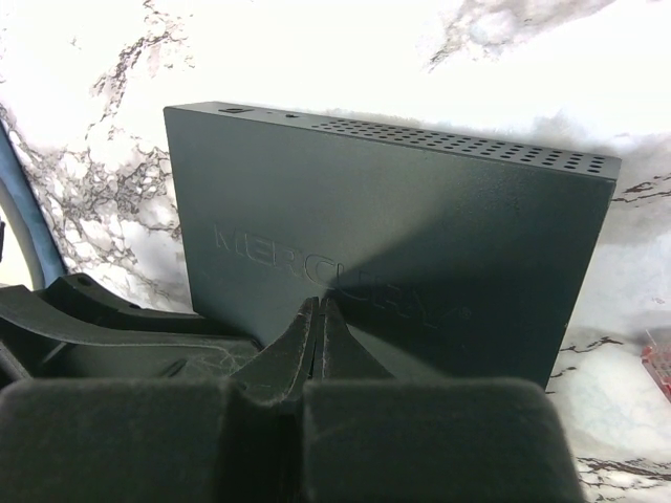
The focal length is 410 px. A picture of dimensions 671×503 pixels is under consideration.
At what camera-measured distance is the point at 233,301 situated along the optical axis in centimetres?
18.5

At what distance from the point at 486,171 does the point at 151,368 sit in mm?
163

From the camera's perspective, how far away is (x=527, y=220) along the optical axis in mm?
100

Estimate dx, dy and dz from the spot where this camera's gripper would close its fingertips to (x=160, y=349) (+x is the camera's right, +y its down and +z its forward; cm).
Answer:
(-7.2, 2.3, 3.2)

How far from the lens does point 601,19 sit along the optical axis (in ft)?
0.323

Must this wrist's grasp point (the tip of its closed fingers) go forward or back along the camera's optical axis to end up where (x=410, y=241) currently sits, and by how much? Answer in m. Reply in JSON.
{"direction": "back", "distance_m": 0.028}

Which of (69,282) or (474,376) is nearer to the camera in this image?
(474,376)

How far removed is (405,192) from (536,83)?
0.046m

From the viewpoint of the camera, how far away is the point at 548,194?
9.5 cm

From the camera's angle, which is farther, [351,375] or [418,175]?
[418,175]

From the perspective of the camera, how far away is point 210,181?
0.535 ft

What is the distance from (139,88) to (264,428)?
21.3cm

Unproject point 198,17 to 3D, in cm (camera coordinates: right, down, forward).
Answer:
(-5.8, -9.8, 16.9)

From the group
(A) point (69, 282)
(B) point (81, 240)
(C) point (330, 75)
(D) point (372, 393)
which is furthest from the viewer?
(B) point (81, 240)

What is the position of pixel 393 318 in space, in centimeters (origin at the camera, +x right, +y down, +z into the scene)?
(1.8, 2.1, 13.5)

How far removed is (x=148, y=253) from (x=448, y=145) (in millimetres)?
217

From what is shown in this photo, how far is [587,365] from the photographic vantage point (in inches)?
5.16

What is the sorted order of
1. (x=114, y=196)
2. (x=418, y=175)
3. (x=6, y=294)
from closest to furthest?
(x=418, y=175)
(x=6, y=294)
(x=114, y=196)

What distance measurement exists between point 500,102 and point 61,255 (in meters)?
0.373

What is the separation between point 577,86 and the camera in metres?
0.106

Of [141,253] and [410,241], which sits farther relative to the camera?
[141,253]

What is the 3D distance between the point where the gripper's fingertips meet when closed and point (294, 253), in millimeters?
22

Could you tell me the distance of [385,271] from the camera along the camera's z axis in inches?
5.11

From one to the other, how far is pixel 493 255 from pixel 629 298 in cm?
4.6

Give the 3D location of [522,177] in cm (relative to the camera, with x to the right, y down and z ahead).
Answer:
(4.4, -1.8, 9.7)

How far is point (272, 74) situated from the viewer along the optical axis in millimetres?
159

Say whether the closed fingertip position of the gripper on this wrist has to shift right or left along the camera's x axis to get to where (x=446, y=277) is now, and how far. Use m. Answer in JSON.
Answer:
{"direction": "right", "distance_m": 0.037}
